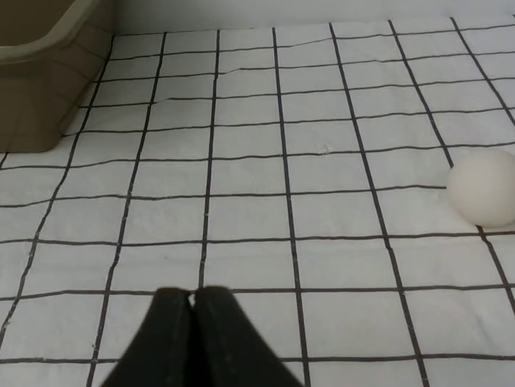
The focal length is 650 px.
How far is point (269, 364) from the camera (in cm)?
8.7
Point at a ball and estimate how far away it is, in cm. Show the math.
Pixel: (489, 188)
Endpoints: (490, 149), (490, 226)
Size in pixels = 226 - 149 = 77 px
True size ≈ 4.0 cm
Depth = focal length × true size / size in pixels = 650 × 4.0 / 77 = 33.8 cm
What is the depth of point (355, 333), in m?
0.298
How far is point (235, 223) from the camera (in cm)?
37.2
